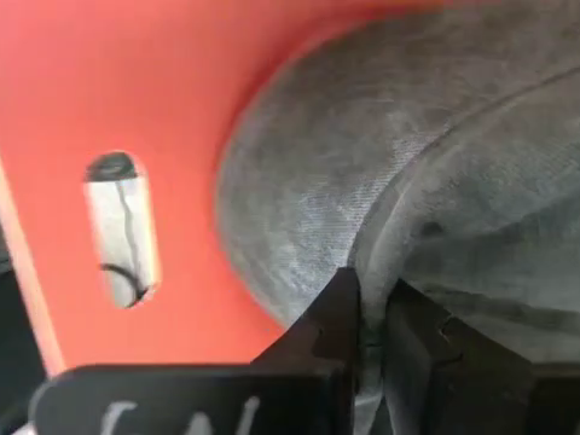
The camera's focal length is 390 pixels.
1. Report the depth value at the point at (477, 400). I need it in cm. A rough figure will do. Return JSON.
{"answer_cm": 4}
2. How much distance separates the camera from the dark grey hat near (448, 207)? I need it in cm. A rough figure will do. Return JSON.
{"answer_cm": 9}
3. I need to know which of the point at (452, 329) and the point at (318, 79) is farther from the camera. Return JSON.
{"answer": "point at (318, 79)"}
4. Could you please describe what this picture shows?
A black gripper is pinching a piece of dark grey fabric over a flat orange-red surface with a rounded slot in it.
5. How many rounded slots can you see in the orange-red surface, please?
There is one slot.
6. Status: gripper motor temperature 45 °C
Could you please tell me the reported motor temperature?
45 °C
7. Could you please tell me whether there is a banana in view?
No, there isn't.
